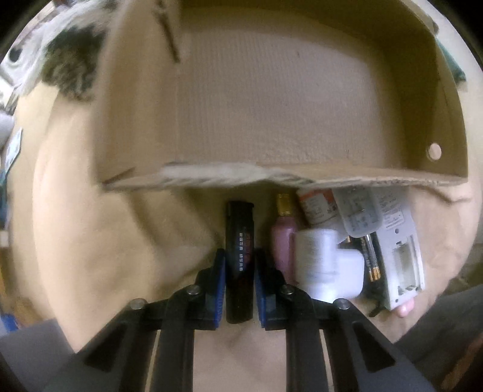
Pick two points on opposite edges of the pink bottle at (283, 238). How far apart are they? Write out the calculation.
Physical size ≈ 1.4 cm
Edges: (271, 238), (294, 239)
Size in pixels = √((294 - 271)² + (239 - 238)²) = 23 px
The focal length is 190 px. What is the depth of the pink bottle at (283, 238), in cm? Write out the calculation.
Depth = focal length · physical size / size in pixels = 190 · 1.4 / 23 = 11.6 cm
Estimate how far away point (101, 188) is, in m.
0.105
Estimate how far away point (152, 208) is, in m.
0.110
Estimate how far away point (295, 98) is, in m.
0.126
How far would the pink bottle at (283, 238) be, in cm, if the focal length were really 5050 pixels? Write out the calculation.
Depth = focal length · physical size / size in pixels = 5050 · 1.4 / 23 = 307.4 cm
